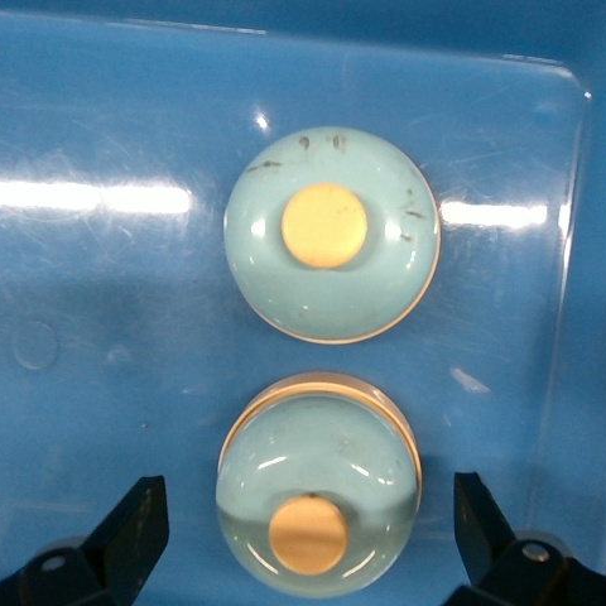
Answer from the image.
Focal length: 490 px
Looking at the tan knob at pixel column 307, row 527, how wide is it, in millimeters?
19 millimeters.
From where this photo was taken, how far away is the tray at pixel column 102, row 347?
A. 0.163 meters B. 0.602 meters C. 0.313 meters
A
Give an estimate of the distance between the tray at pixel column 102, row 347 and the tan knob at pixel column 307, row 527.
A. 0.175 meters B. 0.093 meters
B
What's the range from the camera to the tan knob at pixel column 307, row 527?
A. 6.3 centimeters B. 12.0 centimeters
B
